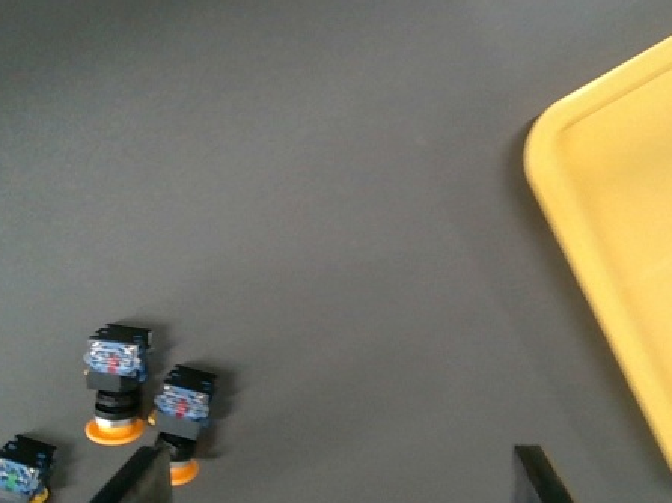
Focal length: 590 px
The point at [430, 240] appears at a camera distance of 40.0 centimetres.
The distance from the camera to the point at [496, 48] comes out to 36.5 centimetres.
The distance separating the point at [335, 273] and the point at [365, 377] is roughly 8.4 centimetres.
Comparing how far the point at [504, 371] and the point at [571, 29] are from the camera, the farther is the point at [504, 371].
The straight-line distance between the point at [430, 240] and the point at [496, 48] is 13.1 centimetres.
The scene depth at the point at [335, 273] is 41.1 centimetres.
